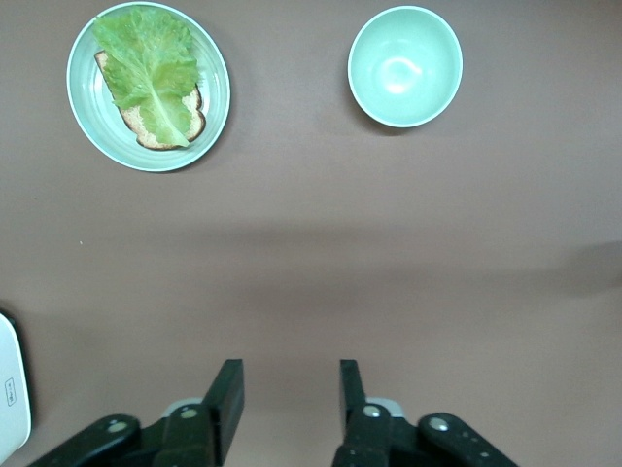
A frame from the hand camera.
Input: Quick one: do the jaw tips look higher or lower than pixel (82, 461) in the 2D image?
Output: higher
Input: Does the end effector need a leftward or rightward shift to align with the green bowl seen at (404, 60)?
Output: right
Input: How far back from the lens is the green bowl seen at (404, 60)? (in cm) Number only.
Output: 47.7
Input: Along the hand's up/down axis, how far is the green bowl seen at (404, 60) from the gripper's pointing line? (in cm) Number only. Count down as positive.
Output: -25.9
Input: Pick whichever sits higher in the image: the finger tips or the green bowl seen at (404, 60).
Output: the green bowl seen at (404, 60)
